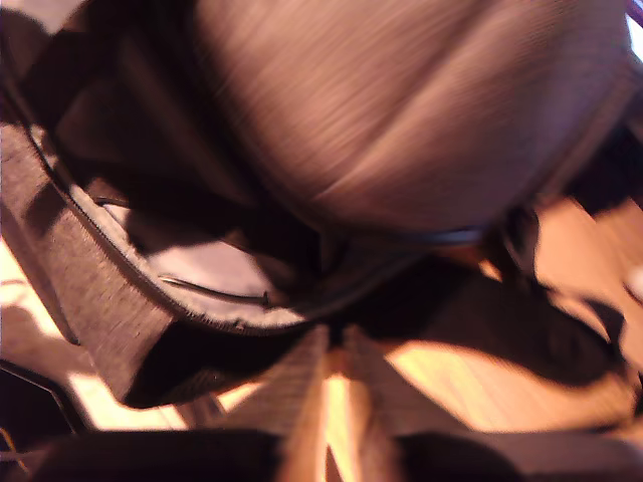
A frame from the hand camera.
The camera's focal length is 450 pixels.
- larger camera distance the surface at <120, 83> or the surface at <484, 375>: The surface at <484, 375>
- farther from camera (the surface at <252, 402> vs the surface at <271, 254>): The surface at <271, 254>
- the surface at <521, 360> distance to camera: 39.4 centimeters
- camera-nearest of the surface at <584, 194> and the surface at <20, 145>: The surface at <20, 145>
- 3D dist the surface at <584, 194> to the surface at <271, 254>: 42.3 centimeters
